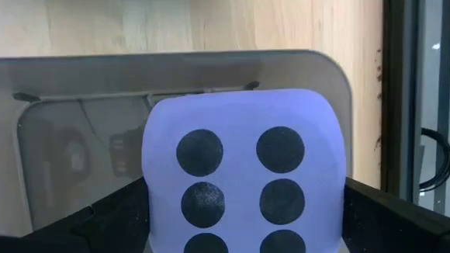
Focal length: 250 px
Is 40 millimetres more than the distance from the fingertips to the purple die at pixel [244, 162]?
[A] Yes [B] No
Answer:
[A] Yes
